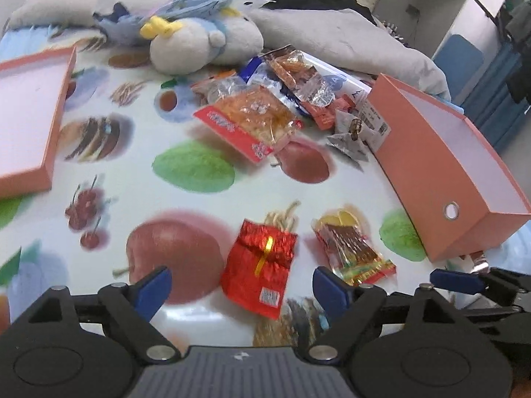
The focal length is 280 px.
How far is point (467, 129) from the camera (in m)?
0.488
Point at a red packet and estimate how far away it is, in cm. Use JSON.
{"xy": [254, 278], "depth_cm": 20.9}
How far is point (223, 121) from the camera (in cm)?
32.9
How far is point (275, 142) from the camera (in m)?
0.364
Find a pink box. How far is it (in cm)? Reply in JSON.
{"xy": [463, 200], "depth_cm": 26.2}
